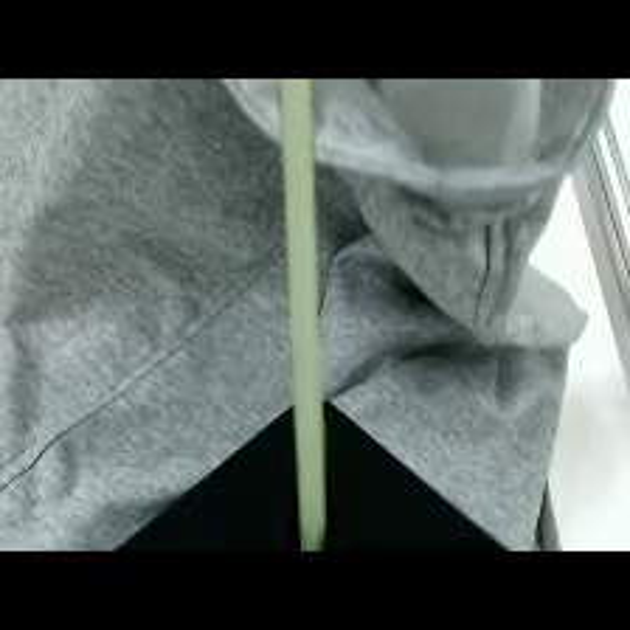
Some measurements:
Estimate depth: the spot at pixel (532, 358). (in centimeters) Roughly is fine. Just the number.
35
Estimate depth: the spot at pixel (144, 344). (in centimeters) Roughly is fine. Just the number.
33
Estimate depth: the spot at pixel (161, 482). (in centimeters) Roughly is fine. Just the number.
29
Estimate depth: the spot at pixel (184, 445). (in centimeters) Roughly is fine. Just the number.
30
